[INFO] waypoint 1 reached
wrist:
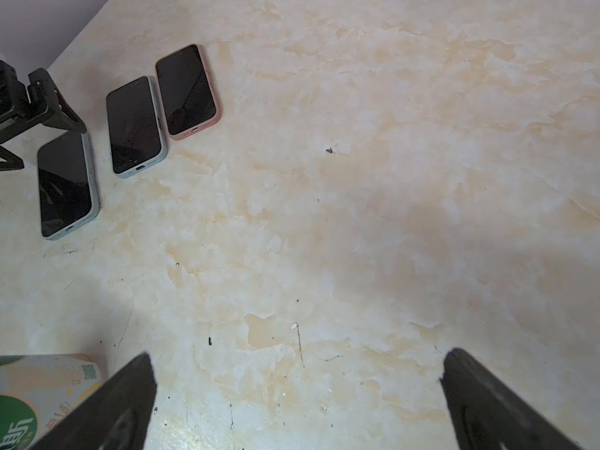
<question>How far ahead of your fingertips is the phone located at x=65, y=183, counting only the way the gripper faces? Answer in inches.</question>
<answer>11.7 inches</answer>
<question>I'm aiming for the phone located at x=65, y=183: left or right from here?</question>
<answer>Left</answer>
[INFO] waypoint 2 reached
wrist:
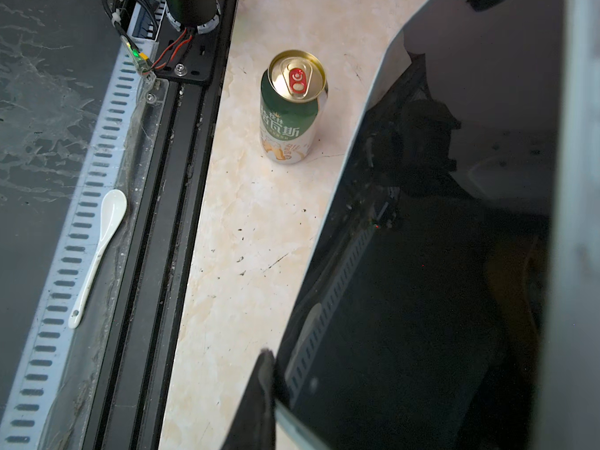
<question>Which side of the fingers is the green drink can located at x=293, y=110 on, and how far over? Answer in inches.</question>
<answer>0.3 inches to the left</answer>
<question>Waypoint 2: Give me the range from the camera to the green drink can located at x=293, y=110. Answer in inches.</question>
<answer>10.8 inches</answer>
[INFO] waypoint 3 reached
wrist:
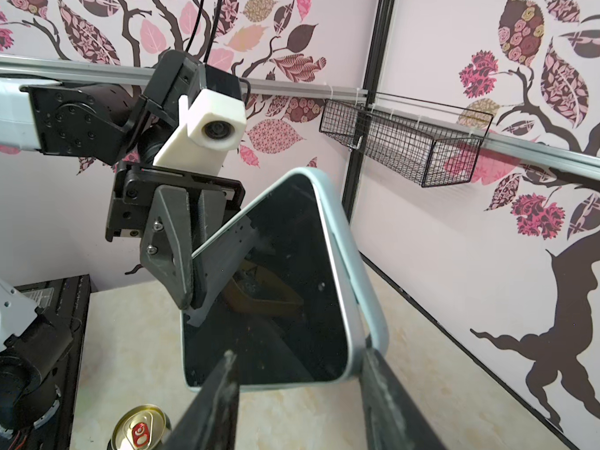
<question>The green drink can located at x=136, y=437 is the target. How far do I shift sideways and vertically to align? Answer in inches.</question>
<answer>7.1 inches to the left and 10.8 inches down</answer>
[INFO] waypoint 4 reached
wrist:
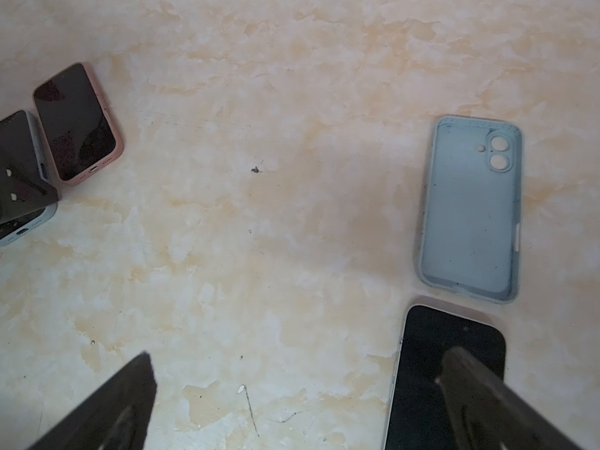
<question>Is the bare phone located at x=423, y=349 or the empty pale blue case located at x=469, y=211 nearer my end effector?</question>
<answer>The bare phone</answer>
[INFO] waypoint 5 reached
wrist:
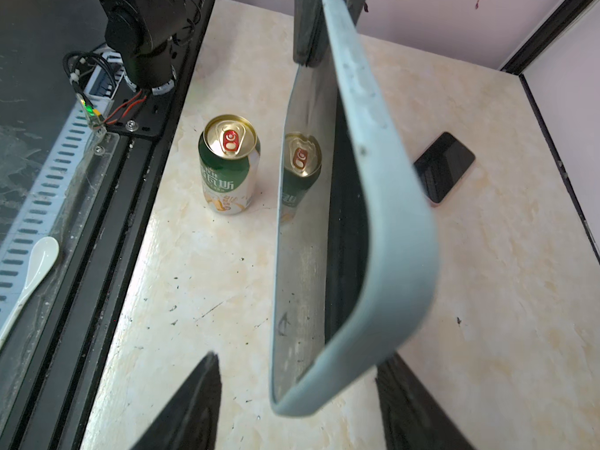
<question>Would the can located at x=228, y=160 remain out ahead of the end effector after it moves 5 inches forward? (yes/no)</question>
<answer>Yes</answer>
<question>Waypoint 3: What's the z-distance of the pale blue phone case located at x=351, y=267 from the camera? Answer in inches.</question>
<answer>4.0 inches</answer>
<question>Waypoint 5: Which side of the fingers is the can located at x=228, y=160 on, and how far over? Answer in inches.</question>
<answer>2.9 inches to the left</answer>
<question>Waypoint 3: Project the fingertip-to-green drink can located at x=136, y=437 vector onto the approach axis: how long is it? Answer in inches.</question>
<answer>4.7 inches</answer>
